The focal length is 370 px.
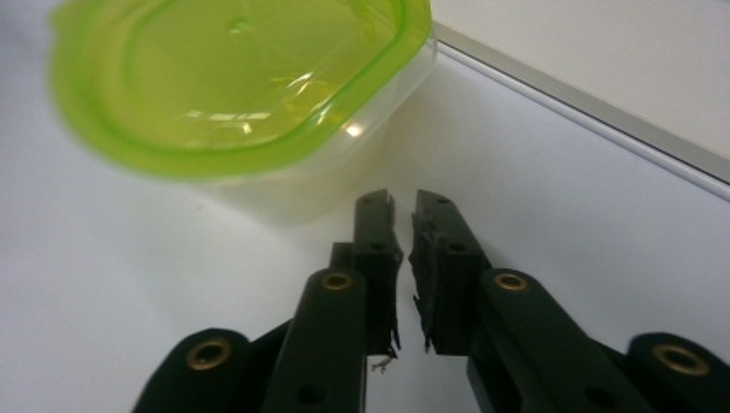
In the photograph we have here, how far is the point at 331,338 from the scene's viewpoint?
0.190 feet

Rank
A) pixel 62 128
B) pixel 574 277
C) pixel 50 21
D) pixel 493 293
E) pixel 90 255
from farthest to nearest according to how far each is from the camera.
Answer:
1. pixel 50 21
2. pixel 62 128
3. pixel 90 255
4. pixel 574 277
5. pixel 493 293

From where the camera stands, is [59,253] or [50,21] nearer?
[59,253]

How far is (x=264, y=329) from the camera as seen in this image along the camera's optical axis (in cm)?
12.6

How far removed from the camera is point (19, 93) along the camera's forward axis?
0.629 ft

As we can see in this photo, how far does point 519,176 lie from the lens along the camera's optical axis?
143 mm

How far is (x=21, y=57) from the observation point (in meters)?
0.204

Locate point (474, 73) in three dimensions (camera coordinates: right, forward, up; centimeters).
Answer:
(5.0, 16.8, 6.1)

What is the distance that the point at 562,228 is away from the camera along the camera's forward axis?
5.20 inches

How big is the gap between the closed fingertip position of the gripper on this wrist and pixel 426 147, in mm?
55

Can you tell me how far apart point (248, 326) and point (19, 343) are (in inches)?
3.28

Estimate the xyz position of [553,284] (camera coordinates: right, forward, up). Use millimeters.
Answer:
(63, 124, -26)

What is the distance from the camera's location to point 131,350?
0.418 ft

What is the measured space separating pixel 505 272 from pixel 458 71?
122 millimetres

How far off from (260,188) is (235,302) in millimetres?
46

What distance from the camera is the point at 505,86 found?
16.3 centimetres

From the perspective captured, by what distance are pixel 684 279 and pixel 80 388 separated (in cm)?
20.2

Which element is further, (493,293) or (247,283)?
(247,283)

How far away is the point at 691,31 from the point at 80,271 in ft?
0.840

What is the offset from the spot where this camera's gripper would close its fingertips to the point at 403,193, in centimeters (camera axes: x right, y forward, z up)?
(0.7, 3.2, 1.4)

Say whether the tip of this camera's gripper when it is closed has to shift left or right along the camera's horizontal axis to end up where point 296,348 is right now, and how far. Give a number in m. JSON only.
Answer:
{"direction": "left", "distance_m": 0.019}

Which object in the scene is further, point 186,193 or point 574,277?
point 186,193

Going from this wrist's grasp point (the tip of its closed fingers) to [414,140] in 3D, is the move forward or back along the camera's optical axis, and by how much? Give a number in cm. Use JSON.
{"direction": "forward", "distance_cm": 4.3}

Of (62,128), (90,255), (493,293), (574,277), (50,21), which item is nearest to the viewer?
(493,293)

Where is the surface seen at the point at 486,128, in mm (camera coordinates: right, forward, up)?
(51, 154, 33)

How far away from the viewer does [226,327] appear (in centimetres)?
12.8

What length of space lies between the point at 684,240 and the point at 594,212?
0.028m
